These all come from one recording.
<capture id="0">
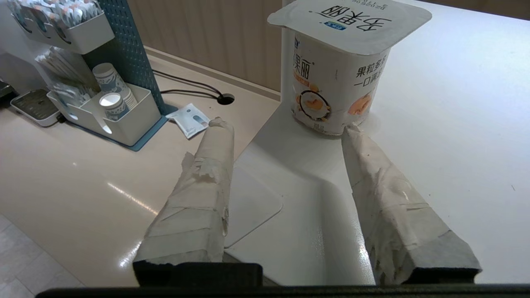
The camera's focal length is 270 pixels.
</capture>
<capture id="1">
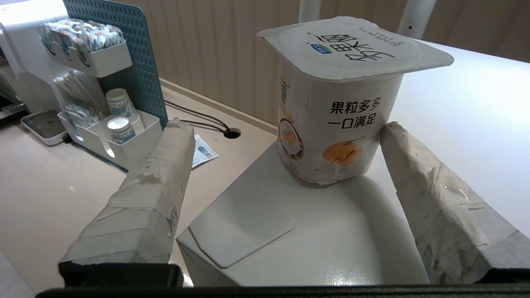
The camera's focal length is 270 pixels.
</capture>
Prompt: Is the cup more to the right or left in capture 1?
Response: left

